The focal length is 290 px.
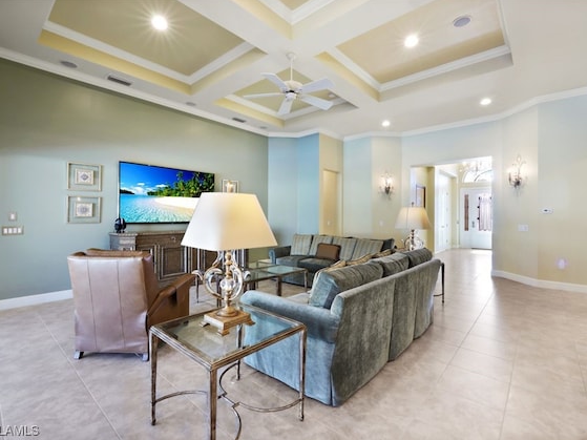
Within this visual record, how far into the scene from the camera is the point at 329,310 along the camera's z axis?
1.90 m

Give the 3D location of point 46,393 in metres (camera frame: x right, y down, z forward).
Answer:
(-1.71, 1.21, 2.07)

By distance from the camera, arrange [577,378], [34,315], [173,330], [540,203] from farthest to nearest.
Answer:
[540,203]
[34,315]
[577,378]
[173,330]

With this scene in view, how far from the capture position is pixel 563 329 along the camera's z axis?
3.09m

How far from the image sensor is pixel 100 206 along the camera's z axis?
178 inches

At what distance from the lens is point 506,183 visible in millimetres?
5470

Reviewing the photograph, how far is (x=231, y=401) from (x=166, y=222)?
13.1ft

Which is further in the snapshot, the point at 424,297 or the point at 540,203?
the point at 540,203

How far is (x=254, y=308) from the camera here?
2109 millimetres

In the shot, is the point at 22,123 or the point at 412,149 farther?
the point at 412,149

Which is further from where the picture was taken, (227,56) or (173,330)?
(227,56)

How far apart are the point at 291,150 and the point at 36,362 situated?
19.1 feet

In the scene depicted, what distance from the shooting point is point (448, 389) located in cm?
206

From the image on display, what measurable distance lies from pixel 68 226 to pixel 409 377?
475 cm

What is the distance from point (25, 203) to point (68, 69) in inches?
75.8

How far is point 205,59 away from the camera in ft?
14.0

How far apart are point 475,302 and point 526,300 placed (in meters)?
0.82

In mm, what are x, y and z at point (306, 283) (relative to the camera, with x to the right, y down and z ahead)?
(204, 971, 4450)

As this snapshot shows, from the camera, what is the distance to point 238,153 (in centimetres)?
640

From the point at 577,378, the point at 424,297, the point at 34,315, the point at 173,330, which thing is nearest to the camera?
the point at 173,330

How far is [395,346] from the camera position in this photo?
247 centimetres

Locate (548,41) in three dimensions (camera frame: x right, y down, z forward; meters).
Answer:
(2.97, -2.07, 3.26)

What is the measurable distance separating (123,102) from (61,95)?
0.79 meters
